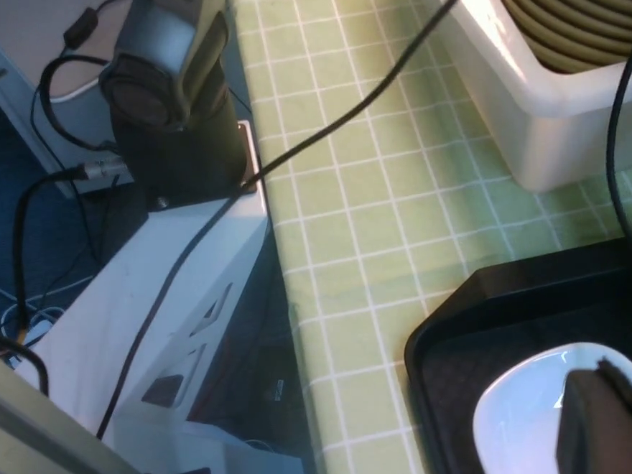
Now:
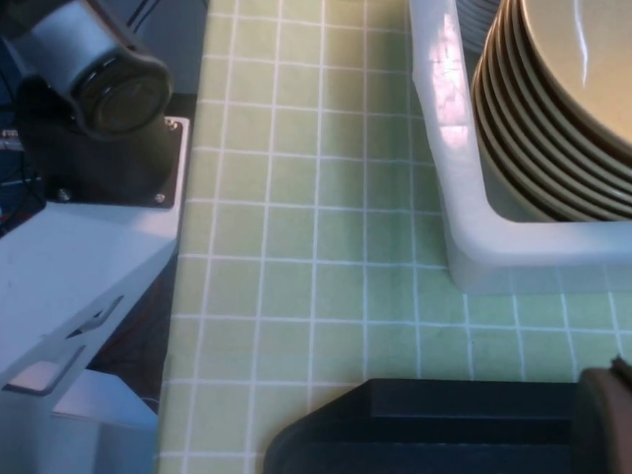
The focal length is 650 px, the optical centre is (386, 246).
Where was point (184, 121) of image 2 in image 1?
[245, 122]
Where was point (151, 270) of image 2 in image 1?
[252, 250]
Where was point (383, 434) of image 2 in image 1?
[501, 318]
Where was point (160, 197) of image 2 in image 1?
[243, 184]
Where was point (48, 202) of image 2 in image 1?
[146, 217]
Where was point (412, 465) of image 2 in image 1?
[535, 339]
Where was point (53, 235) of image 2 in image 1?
[158, 243]
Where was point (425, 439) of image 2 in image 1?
[539, 315]
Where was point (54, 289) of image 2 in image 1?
[171, 287]
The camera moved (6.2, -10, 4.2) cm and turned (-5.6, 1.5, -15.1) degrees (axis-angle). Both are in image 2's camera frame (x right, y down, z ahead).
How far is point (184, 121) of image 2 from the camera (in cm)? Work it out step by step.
In image 1: (245, 122)
Lens distortion: small
With the camera's turn undone = (245, 122) rotated by (5.6, -1.5, 15.1) degrees = (270, 18)
Disparity in y = 18 − 121 = -103 px
Pixels from centre = 18 − 246 = -228 px
Depth = (focal length × move down − pixels from centre × move ahead) / disparity = (650 × (-10) − (-228) × 4.2) / (-103) = (-6500 − (-957.6)) / (-103) = -5542.4 / (-103) = 53.8 cm
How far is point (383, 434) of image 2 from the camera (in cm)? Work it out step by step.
In image 1: (501, 318)
Lens distortion: small
With the camera's turn undone = (501, 318) rotated by (5.6, -1.5, 15.1) degrees = (469, 280)
Disparity in y = 280 − 434 = -154 px
Pixels from centre = 280 − 246 = 34 px
Depth = (focal length × move down − pixels from centre × move ahead) / disparity = (650 × (-10) − 34 × 4.2) / (-154) = (-6500 − 142.8) / (-154) = -6642.8 / (-154) = 43.1 cm
